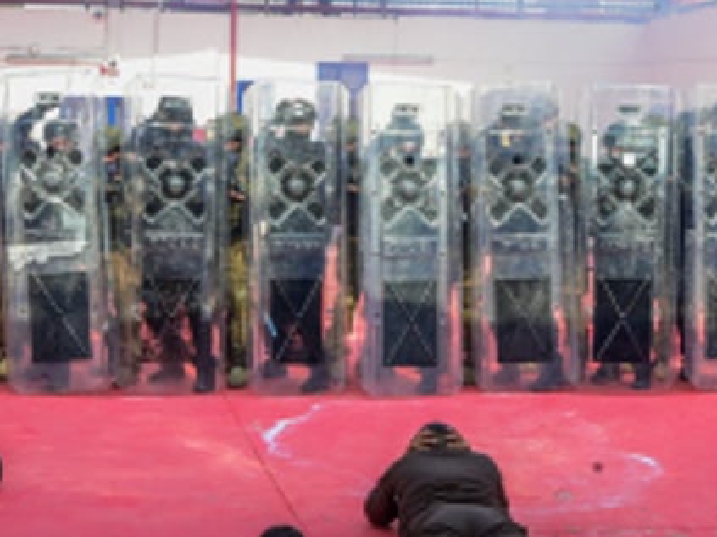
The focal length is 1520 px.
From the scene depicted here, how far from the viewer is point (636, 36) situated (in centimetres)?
2394

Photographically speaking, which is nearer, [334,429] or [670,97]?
[334,429]

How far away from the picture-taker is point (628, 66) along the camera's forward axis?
78.7 feet

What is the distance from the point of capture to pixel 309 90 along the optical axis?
1066 cm

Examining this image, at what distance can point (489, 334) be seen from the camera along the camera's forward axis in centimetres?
1055

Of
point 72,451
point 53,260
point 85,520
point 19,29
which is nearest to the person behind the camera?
point 85,520

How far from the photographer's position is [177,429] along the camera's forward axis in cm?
915

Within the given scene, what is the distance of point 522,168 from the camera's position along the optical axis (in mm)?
10530

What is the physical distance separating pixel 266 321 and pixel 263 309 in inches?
3.5

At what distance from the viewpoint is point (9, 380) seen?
10.5 m

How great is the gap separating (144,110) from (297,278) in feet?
6.92

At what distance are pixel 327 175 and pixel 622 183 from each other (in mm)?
2085

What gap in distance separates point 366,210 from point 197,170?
119 cm

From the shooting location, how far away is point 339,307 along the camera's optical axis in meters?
10.5

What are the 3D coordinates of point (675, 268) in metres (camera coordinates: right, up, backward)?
(2.26, 0.00, -10.80)

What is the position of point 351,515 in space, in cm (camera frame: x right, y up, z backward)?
(-3, -117, -716)

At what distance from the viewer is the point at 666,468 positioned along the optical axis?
824 cm

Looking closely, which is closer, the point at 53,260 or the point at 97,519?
the point at 97,519

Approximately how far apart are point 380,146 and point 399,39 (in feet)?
43.3

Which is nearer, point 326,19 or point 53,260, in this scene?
point 53,260

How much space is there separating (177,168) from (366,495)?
3582 mm

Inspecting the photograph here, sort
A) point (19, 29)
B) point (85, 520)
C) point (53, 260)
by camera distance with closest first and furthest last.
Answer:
1. point (85, 520)
2. point (53, 260)
3. point (19, 29)

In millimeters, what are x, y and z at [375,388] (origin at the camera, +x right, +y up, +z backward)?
(117, -828, -10437)
